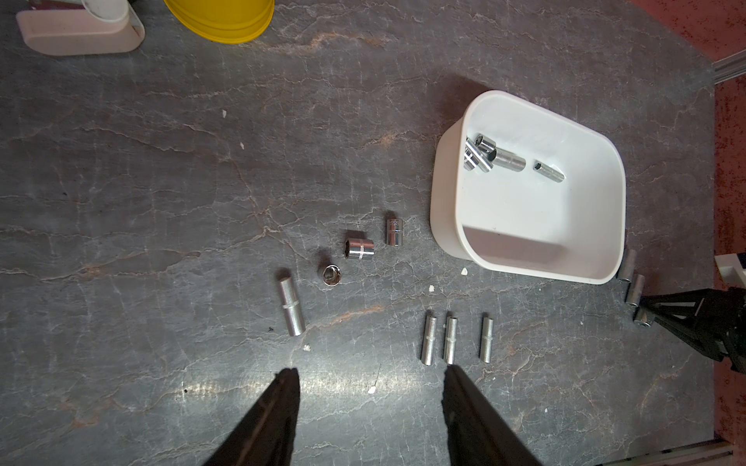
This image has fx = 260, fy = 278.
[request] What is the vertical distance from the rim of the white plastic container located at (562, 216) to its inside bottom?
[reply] ~63 mm
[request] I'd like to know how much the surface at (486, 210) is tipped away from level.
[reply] ~0 deg
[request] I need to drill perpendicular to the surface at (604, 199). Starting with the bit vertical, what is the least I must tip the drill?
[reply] ~89 deg
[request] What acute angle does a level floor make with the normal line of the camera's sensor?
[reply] ~69 deg
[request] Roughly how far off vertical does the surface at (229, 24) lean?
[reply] ~0 deg
